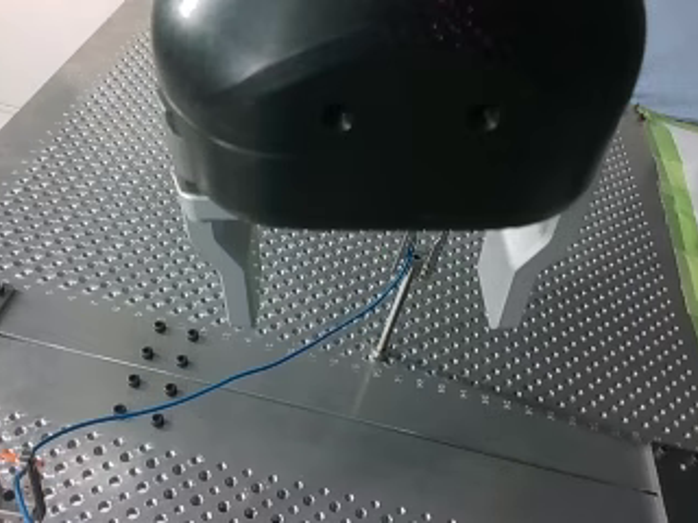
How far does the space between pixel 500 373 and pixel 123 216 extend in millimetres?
403

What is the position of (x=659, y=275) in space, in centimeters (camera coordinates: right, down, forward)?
(35.7, 1.7, 78.0)

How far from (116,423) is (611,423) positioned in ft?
1.41

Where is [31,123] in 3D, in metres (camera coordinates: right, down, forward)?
(-0.359, -0.157, 0.745)

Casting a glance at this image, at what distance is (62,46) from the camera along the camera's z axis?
168.1 centimetres

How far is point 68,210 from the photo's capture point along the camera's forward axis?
0.66 meters

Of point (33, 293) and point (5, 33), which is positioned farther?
point (5, 33)

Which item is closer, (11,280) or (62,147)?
(11,280)

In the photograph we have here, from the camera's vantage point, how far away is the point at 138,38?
0.93 metres

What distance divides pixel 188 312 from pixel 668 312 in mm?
512

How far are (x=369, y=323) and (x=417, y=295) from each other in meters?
0.07

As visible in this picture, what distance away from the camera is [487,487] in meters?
0.53

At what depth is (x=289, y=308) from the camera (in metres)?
0.63

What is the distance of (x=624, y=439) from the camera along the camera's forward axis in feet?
1.96

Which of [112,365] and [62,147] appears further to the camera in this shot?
[62,147]

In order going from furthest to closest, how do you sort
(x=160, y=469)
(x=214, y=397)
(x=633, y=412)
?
(x=633, y=412) → (x=214, y=397) → (x=160, y=469)

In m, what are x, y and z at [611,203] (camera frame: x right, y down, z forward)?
(0.337, -0.074, 0.870)

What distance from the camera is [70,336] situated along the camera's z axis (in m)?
0.55

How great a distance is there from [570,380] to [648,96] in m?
0.69

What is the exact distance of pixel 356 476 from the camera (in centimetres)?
51.3

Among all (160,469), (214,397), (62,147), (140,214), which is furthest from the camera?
(62,147)

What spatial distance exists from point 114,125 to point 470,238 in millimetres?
434

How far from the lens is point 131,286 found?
0.60 meters
